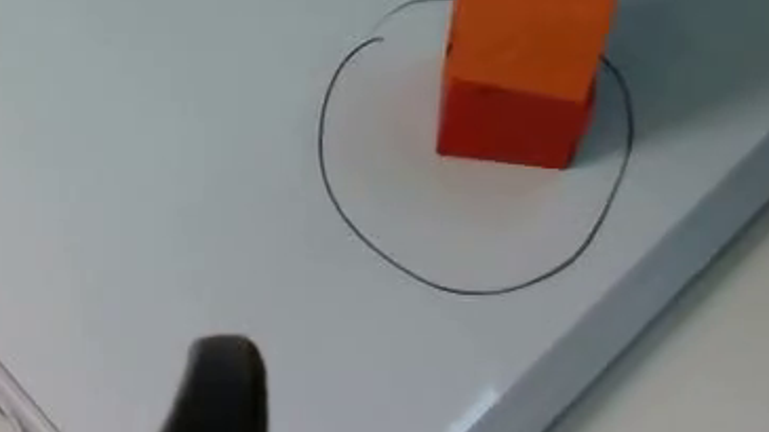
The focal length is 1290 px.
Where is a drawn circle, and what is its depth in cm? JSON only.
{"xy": [472, 228], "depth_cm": 47.4}
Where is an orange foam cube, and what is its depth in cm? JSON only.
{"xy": [534, 7], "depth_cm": 41.5}
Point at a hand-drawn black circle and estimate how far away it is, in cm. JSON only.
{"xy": [376, 38], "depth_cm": 52.9}
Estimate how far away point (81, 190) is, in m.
0.497
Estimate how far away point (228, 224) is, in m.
0.482
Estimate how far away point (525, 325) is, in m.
0.449
